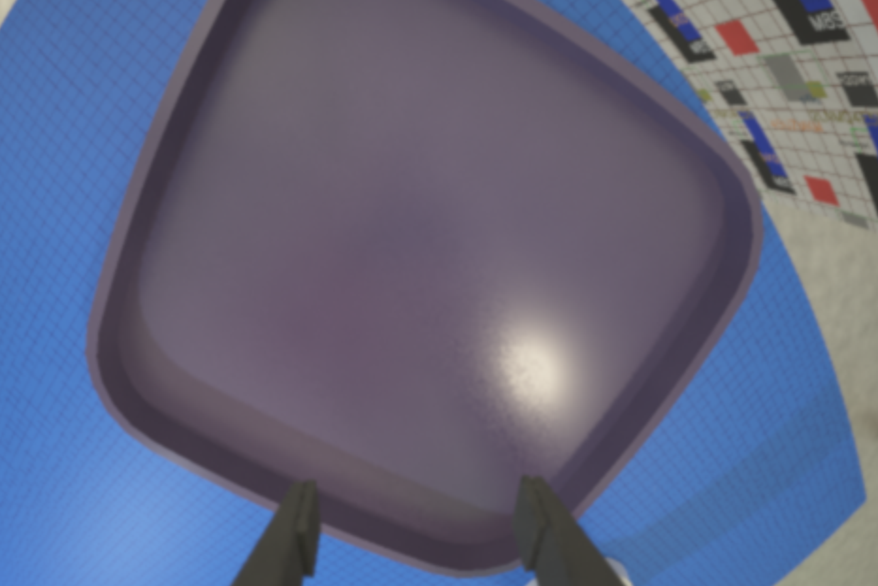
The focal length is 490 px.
how much do we shift the wrist sideways to center the fingers on pixel <645, 407>
No need to be exact. Don't use digits. -> Right thirteen centimetres
how much do we shift the wrist sideways to center the fingers on pixel <360, 515>
No need to be exact. Don't use digits. -> Left two centimetres
how much do we shift the wrist sideways to center the fingers on pixel <330, 253>
No need to be exact. Don't use digits. -> Left four centimetres
The tray at <411, 249> closer than 20 centimetres to the fingertips? -> Yes
how far ahead of the gripper tips is pixel <330, 253> along its axis
No need to be exact. Don't use digits. -> Fourteen centimetres
